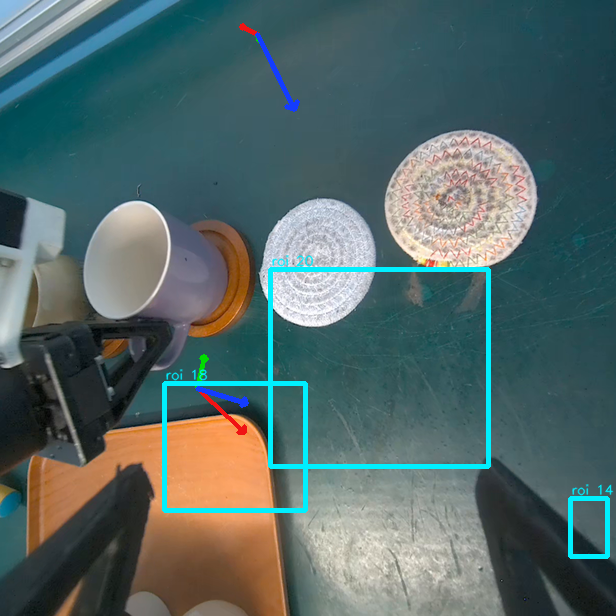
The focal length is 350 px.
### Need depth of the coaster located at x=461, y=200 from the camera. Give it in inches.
About 10.5 inches

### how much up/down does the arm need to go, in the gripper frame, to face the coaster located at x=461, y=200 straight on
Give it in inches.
0.8 inches up

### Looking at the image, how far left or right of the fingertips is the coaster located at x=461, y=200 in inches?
4.9 inches right

